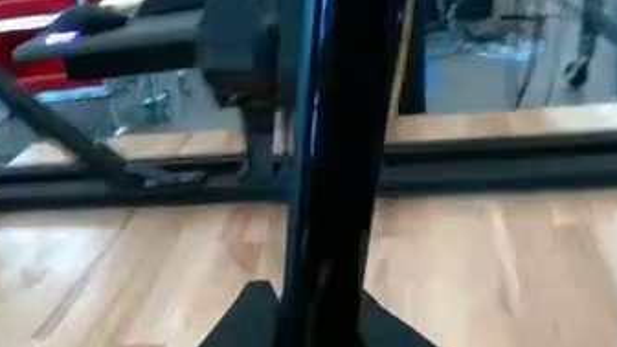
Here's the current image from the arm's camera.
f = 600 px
Which is farther from the spot the photo was taken from, the spot at pixel (456, 67) or the spot at pixel (2, 318)?
[1] the spot at pixel (456, 67)
[2] the spot at pixel (2, 318)
=> [1]
i need the depth for the spot at pixel (548, 195)
[1] 133 millimeters
[2] 320 millimeters
[3] 497 millimeters
[4] 206 millimeters
=> [3]
Give me the direct distance from the spot at pixel (502, 171) to the spot at pixel (456, 67).
[1] 9126 millimeters
[2] 2686 millimeters
[3] 4951 millimeters
=> [2]
